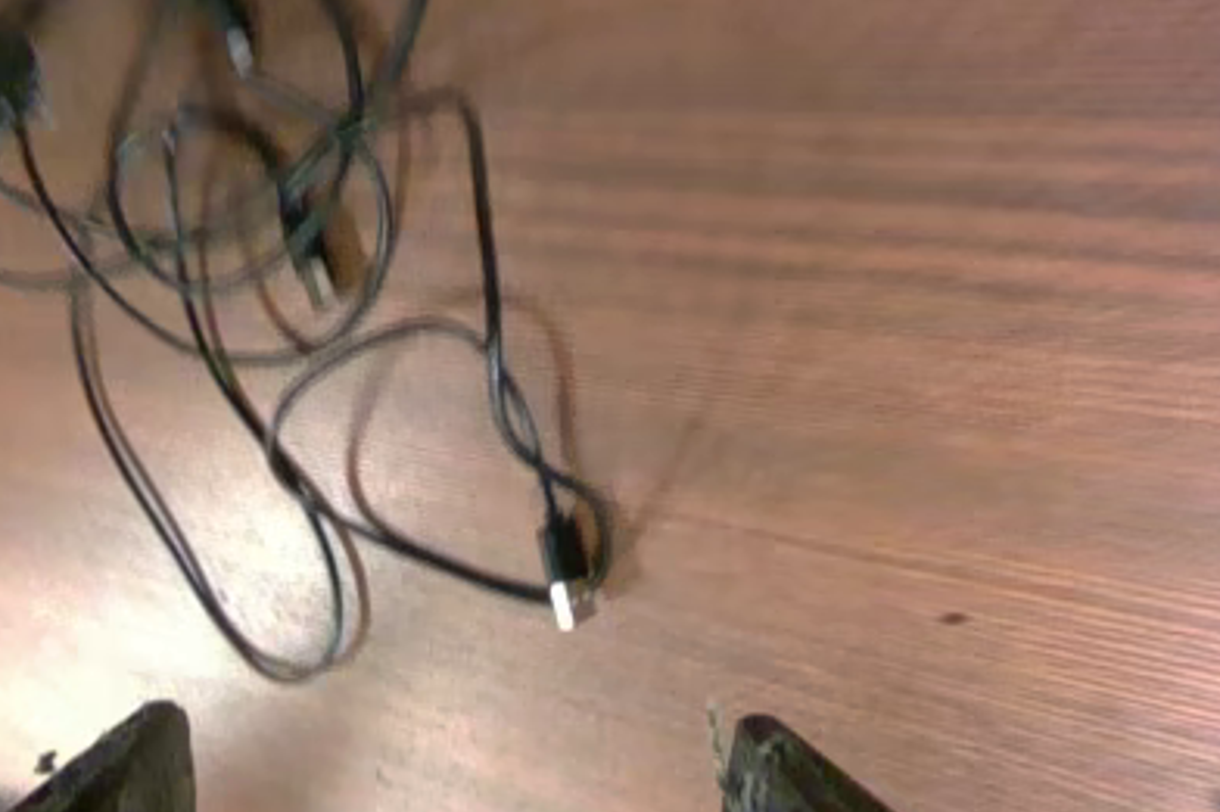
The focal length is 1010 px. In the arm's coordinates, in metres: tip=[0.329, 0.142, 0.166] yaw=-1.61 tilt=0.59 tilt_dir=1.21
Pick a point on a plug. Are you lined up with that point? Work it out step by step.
Plug: at (561, 542)
Going straight down, the gripper lands at: (874, 382)
Error right in the image ≈ -0.081 m
Error up in the image ≈ -0.060 m
Image right, in the arm's axes = (cos(yaw), sin(yaw)) = (cos(-1.61), sin(-1.61)) = (-0.039, -0.999)
Image up, in the arm's axes = (-sin(yaw), cos(yaw)) = (0.999, -0.039)
Move = error right × image right + error up × image up = -0.081 × (-0.039, -0.999) + (-0.060) × (0.999, -0.039) = (-0.057, 0.083) m
Target = tip + move = (0.329, 0.142) + (-0.057, 0.083) = (0.272, 0.225) m
Length of the move = √((-0.057)² + 0.083²) = 0.101 m
Lined up (within 0.02 m)? 0.101 ≥ 0.02, so no
